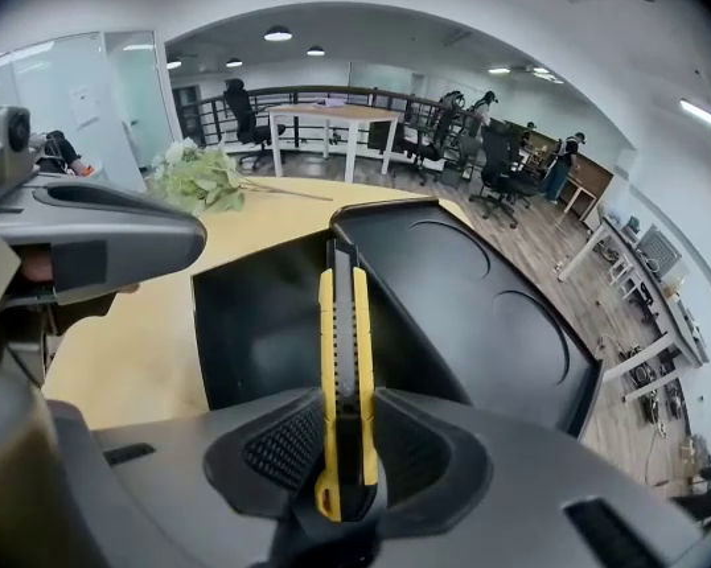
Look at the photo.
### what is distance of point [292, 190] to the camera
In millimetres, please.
Roughly 343 millimetres from the viewpoint.

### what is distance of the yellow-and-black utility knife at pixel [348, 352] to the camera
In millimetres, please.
Roughly 95 millimetres from the viewpoint.

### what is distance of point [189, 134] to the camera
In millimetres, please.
Roughly 2254 millimetres from the viewpoint.

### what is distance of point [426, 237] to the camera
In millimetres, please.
Roughly 165 millimetres from the viewpoint.

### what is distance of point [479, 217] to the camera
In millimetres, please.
Roughly 1876 millimetres from the viewpoint.

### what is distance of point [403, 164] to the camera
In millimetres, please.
Roughly 2558 millimetres from the viewpoint.

